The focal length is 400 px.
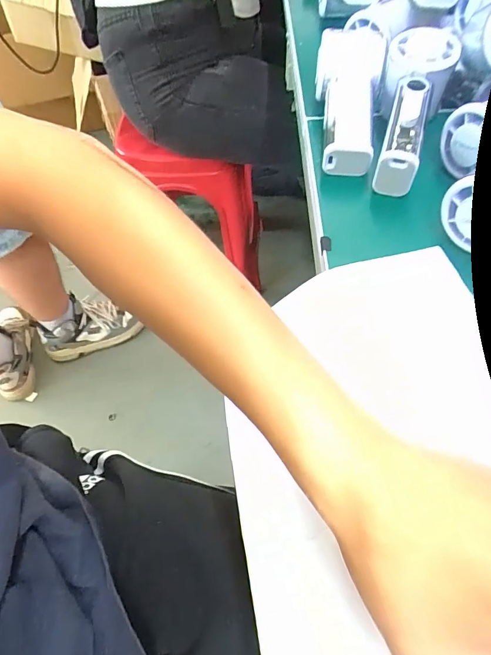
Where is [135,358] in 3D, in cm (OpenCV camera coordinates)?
(-30.7, 8.8, 112.6)

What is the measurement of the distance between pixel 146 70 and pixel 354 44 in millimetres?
459

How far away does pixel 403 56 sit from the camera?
0.346 metres

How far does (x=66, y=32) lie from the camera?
105.9 centimetres

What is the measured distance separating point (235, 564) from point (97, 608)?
0.107 meters

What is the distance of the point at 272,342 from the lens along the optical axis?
176 mm

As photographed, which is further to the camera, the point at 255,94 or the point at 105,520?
the point at 255,94

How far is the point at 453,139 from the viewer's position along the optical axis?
1.052 ft

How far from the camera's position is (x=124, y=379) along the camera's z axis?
1.090m

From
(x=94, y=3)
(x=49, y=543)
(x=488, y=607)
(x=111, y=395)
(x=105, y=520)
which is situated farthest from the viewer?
(x=111, y=395)

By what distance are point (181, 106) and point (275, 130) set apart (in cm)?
17.4

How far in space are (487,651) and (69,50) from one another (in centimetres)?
146.2

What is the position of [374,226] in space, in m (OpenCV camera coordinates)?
(0.112, -0.088, 0.352)

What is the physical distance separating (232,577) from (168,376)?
0.793 metres

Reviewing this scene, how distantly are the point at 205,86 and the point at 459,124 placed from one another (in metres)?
0.532

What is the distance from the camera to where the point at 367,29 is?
383 mm

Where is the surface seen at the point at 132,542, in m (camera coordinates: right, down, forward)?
(-0.093, 0.177, 0.332)

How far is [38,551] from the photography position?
0.295m

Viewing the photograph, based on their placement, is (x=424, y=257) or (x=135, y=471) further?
(x=135, y=471)

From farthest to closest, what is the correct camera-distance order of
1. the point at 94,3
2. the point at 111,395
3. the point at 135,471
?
the point at 111,395, the point at 94,3, the point at 135,471

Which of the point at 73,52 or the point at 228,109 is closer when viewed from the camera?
the point at 228,109

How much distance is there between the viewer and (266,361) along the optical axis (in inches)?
6.66

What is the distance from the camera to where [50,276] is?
869mm
